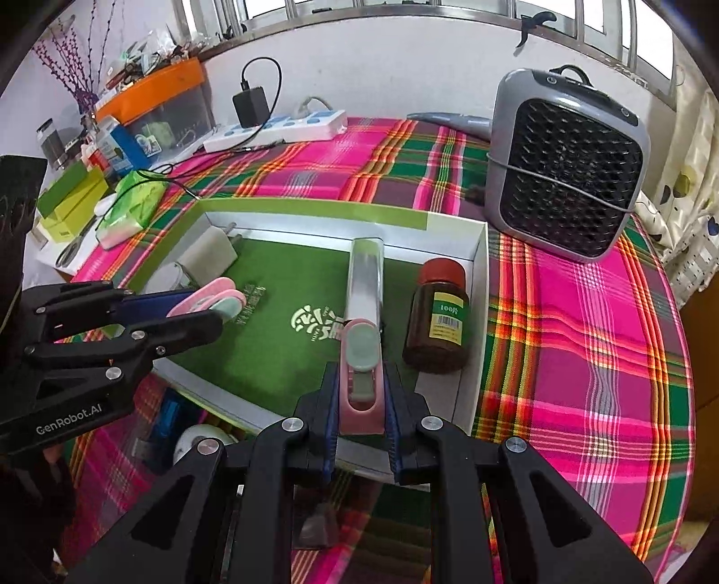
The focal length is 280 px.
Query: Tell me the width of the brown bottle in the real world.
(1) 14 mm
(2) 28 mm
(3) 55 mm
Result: 2
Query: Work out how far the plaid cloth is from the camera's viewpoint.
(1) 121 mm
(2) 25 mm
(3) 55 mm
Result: 1
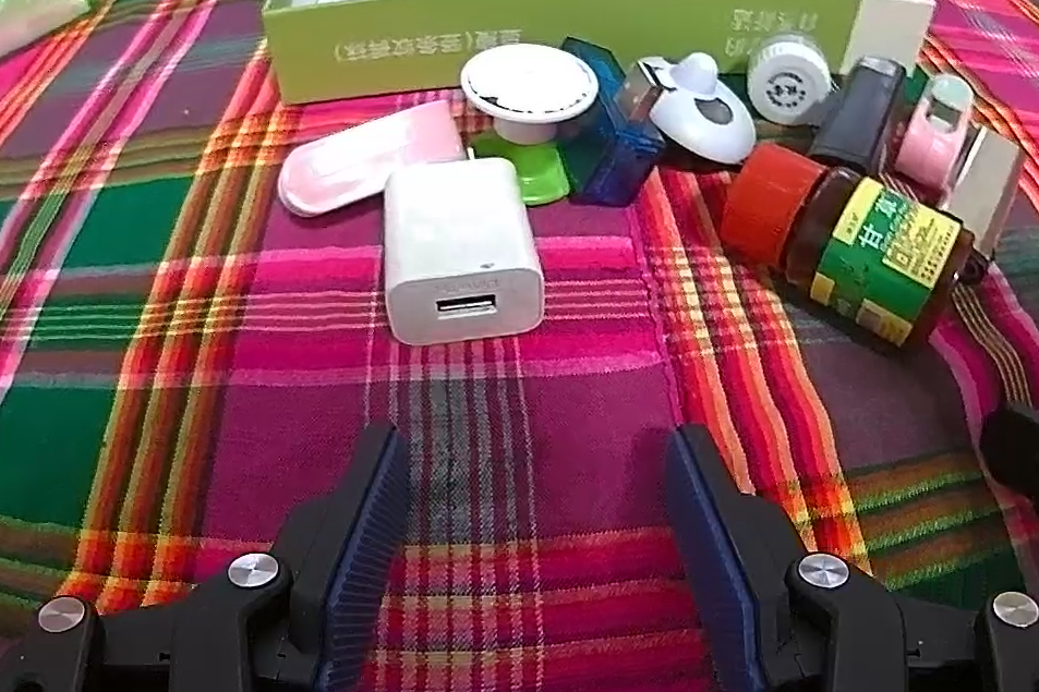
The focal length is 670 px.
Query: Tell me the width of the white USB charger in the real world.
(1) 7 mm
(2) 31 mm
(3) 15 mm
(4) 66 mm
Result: 2
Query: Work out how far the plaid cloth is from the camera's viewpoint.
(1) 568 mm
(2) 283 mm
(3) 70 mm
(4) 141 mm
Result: 4
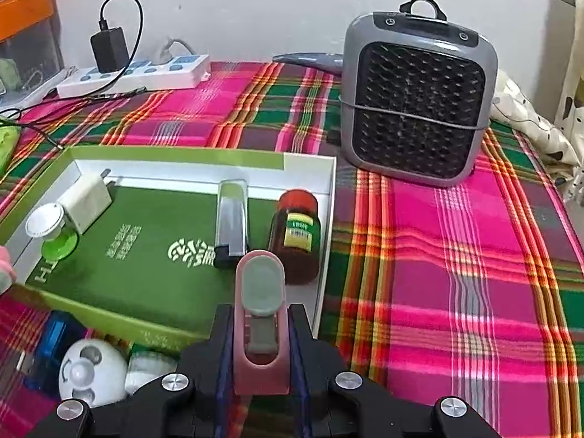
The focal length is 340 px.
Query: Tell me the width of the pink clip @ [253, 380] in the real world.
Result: 18 mm.
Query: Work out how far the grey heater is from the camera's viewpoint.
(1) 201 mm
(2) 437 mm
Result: 1
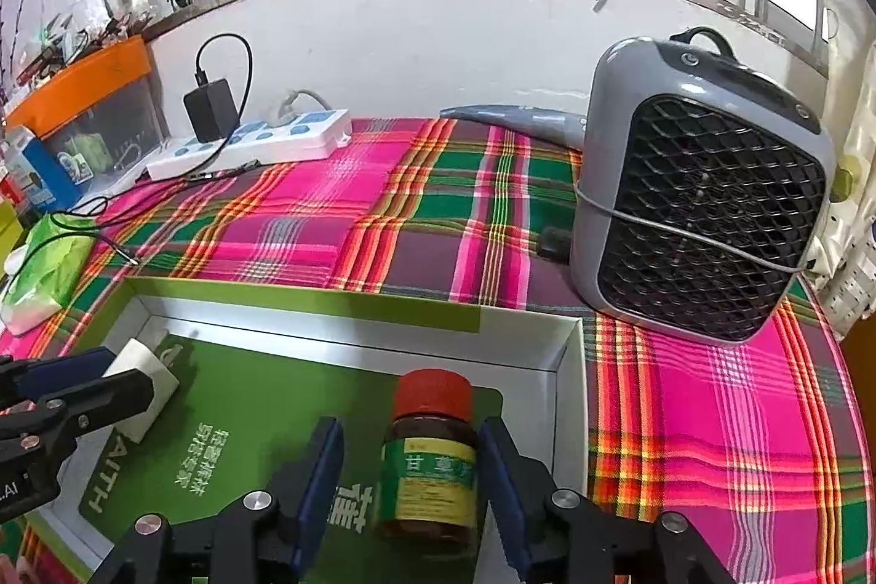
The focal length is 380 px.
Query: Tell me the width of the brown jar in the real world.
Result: 29 mm.
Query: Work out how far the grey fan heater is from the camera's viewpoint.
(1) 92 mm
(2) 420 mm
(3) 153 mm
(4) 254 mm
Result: 1
